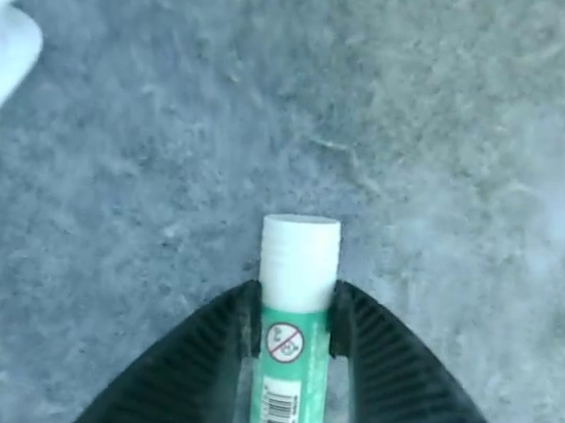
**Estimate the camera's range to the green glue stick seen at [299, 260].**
4 inches.

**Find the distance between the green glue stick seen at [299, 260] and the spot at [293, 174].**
1 inch.

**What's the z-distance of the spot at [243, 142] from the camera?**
5 inches.

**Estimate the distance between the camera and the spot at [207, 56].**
5 inches.

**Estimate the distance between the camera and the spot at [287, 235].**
4 inches.

